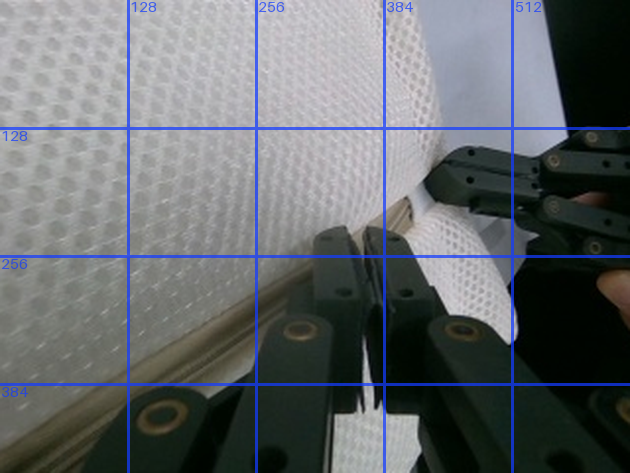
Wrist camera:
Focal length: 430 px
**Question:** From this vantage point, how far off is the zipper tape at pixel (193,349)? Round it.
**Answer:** 3 in

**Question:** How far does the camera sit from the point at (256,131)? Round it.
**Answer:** 5 in

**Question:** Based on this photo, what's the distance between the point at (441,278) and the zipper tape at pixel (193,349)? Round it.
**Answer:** 5 in

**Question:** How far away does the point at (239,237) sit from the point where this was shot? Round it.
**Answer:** 4 in

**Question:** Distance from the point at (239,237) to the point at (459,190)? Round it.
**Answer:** 4 in

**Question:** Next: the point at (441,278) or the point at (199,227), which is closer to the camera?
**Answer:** the point at (199,227)

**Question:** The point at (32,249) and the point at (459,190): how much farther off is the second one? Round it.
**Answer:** 4 in

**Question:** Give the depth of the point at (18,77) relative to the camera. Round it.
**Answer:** 3 in

